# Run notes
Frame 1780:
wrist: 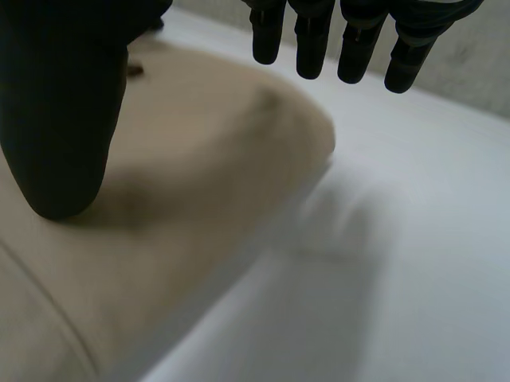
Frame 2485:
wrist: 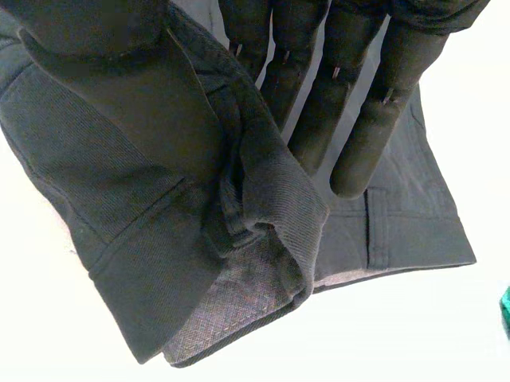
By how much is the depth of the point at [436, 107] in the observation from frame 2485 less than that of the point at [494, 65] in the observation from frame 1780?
4.0 inches
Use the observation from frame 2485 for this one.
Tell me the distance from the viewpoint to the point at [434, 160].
12.7 inches
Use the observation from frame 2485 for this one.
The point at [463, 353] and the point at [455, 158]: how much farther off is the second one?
4.5 inches
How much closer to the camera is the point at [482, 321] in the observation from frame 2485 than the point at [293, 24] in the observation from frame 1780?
14.7 inches
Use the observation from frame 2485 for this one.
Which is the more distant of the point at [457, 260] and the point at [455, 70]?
the point at [455, 70]
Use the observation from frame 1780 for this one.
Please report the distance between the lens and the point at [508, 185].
11.8 inches
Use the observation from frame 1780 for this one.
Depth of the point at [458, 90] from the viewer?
20.8 inches
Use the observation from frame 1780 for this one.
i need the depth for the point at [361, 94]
18.2 inches
